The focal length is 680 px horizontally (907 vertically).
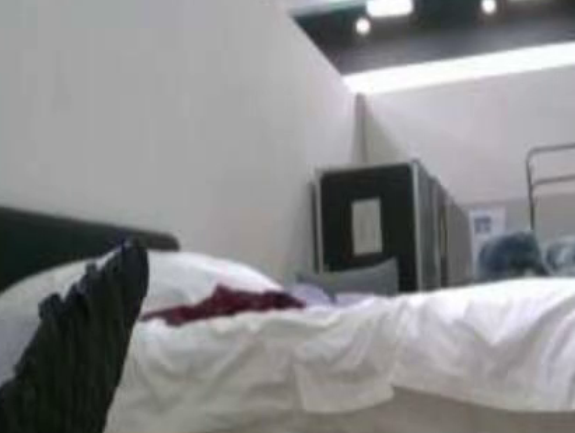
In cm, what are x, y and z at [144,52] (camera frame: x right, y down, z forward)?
(-58.5, -52.3, 304.2)

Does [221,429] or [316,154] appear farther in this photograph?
[316,154]

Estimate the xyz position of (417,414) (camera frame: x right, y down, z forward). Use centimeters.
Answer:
(25.8, 28.6, 128.5)

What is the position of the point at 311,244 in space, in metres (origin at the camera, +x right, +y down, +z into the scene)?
(0.207, 0.153, 5.023)

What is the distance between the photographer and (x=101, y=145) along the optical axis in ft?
8.886

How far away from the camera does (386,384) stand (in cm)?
131.1

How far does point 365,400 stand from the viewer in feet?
4.336

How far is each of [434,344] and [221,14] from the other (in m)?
2.779

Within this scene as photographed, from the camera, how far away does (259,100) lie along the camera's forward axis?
166.81 inches

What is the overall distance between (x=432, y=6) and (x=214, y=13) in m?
4.670

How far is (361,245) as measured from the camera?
4902mm

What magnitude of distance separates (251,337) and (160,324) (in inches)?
10.57

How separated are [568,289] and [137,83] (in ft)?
6.940

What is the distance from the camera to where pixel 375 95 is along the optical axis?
6137mm

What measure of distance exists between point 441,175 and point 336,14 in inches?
112.64

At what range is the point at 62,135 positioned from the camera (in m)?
2.493

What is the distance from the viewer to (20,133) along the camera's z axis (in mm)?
2300

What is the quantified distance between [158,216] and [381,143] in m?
3.358

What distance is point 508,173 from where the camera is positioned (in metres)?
5.519

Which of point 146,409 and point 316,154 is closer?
point 146,409
